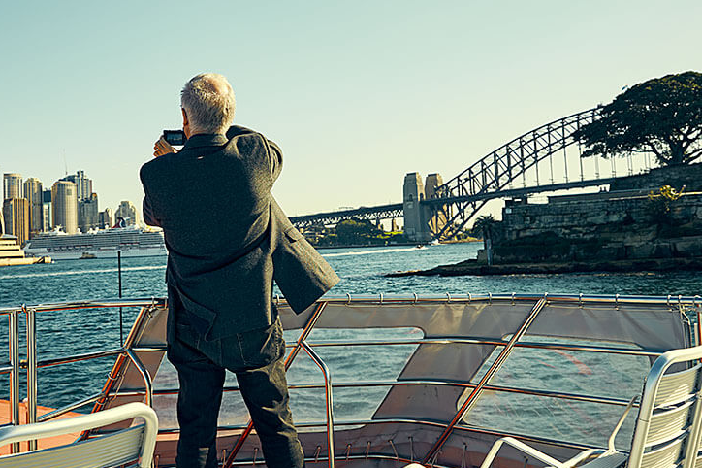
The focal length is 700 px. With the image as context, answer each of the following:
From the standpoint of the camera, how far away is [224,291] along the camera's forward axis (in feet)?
6.66

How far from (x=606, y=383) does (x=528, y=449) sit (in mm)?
1715

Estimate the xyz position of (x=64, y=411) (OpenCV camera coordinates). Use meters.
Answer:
(-1.19, 0.73, 2.89)

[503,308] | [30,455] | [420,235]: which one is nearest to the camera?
[30,455]

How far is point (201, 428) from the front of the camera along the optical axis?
214 cm

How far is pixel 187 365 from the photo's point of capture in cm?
212

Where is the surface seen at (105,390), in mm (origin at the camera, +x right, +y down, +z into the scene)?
(-1135, 718, 3224)

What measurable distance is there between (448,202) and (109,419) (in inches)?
2984

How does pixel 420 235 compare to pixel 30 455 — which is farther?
pixel 420 235

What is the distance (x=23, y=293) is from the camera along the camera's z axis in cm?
4497

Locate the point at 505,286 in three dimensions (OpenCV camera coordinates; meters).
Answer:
(8.87, 2.98, 41.89)

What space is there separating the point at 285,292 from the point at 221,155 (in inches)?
18.2

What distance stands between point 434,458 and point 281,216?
175cm

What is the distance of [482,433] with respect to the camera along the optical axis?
11.1ft

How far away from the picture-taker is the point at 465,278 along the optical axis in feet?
162

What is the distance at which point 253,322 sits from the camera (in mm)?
2031

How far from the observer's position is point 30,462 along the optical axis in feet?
3.75

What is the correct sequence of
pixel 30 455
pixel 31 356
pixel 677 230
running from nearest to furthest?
1. pixel 30 455
2. pixel 31 356
3. pixel 677 230

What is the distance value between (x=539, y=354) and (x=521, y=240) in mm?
44234

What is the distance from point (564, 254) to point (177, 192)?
45.6m

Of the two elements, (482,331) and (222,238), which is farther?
(482,331)

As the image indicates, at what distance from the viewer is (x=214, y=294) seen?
6.65 ft

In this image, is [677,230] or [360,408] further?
[677,230]
